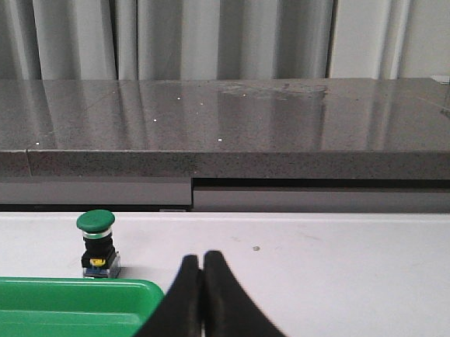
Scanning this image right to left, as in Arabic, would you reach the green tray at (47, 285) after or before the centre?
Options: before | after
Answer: after
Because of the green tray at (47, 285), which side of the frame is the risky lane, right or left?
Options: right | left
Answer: left
